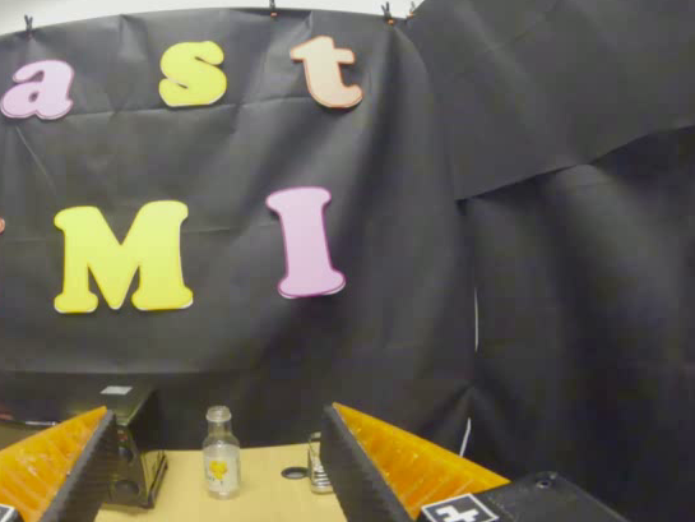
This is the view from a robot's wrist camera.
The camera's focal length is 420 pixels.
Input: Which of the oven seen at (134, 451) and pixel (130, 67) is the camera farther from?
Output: pixel (130, 67)
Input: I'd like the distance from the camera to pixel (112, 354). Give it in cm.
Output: about 81.4 cm
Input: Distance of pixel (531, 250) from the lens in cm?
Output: about 86.7 cm
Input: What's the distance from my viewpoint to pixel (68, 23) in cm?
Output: about 87.7 cm
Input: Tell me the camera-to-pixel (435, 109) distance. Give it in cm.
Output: about 115.4 cm
